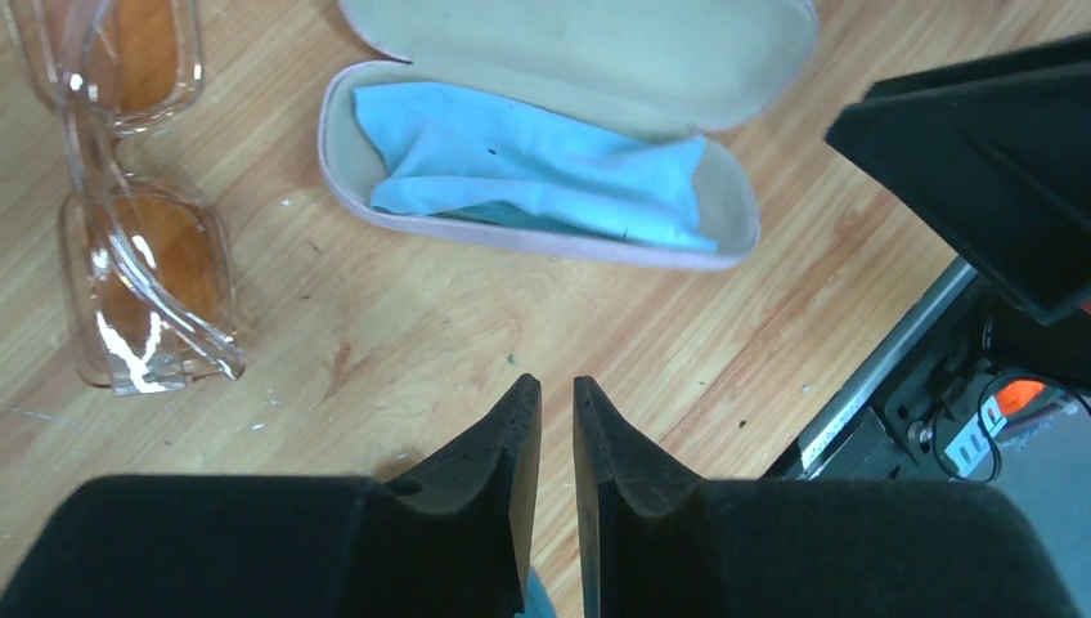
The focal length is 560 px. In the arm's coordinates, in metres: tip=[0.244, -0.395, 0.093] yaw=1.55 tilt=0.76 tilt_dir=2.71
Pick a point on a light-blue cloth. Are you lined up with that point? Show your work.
Light-blue cloth: at (494, 161)
Where the gripper would land if lowered straight down: (484, 323)
Offset right in the image ≈ -0.001 m
Offset up in the image ≈ 0.062 m
Image right, in the arm's axes = (cos(yaw), sin(yaw)) = (cos(1.55), sin(1.55)) = (0.021, 1.000)
Image up, in the arm's axes = (-sin(yaw), cos(yaw)) = (-1.000, 0.021)
Move = offset right * image right + offset up * image up = -0.001 * (0.021, 1.000) + 0.062 * (-1.000, 0.021) = (-0.062, 0.000) m
Goal = tip + move = (0.244, -0.395) + (-0.062, 0.000) = (0.182, -0.395) m
Length of the move = sqrt((-0.062)^2 + 0.000^2) = 0.062 m
Lined up (within 0.02 m)? 0.062 >= 0.02, so no
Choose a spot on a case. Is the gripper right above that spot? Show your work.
Case: at (656, 70)
Where the gripper would land if lowered straight down: (484, 323)
Offset right in the image ≈ 0.065 m
Offset up in the image ≈ 0.100 m
Image right, in the arm's axes = (cos(yaw), sin(yaw)) = (cos(1.55), sin(1.55)) = (0.021, 1.000)
Image up, in the arm's axes = (-sin(yaw), cos(yaw)) = (-1.000, 0.021)
Move = offset right * image right + offset up * image up = 0.065 * (0.021, 1.000) + 0.100 * (-1.000, 0.021) = (-0.099, 0.067) m
Goal = tip + move = (0.244, -0.395) + (-0.099, 0.067) = (0.145, -0.328) m
Length of the move = sqrt((-0.099)^2 + 0.067^2) = 0.120 m
Lined up (within 0.02 m)? 0.120 >= 0.02, so no
